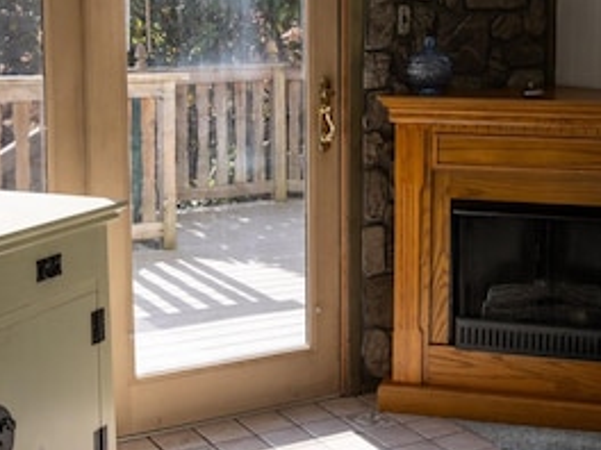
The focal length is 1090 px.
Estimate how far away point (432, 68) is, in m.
3.72
